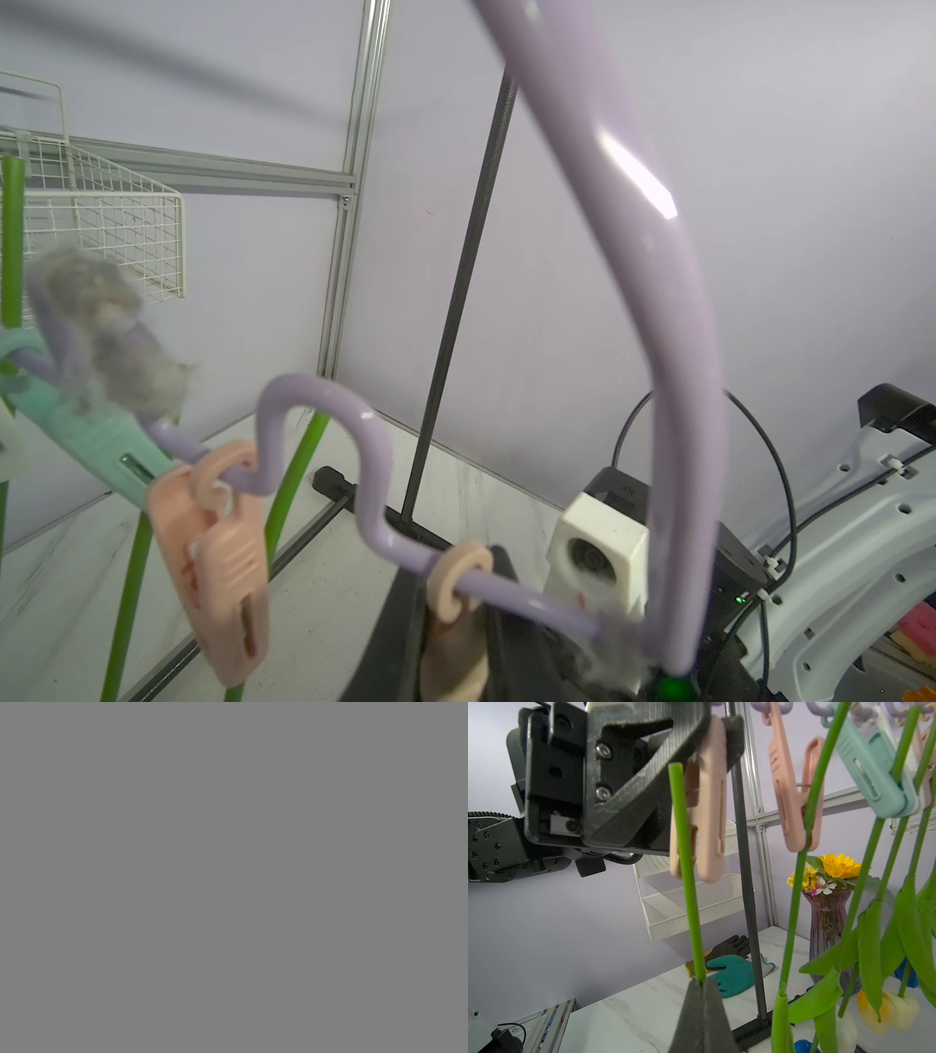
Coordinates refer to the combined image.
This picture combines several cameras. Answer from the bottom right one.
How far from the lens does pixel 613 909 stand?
0.626 m

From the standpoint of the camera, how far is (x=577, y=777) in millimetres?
112

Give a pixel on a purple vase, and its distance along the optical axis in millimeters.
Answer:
(827,922), 433 millimeters

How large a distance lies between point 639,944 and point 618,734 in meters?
0.638

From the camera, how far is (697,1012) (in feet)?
0.243

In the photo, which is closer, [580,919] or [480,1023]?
[480,1023]

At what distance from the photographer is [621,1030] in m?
0.471

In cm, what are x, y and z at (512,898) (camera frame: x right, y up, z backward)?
(-50.0, -5.0, -54.0)

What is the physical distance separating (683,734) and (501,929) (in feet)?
2.358

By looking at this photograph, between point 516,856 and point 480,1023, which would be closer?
point 516,856

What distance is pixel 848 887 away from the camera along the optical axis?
1.256 feet

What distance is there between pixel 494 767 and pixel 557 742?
2.068 feet

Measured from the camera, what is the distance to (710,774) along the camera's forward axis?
7.5 centimetres

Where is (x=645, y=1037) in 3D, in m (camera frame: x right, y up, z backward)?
(-0.119, -0.316, -0.442)

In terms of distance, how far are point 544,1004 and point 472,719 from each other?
0.709m

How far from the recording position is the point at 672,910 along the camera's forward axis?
25.56 inches

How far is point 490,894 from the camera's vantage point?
20.62 inches

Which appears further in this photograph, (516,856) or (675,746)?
(516,856)
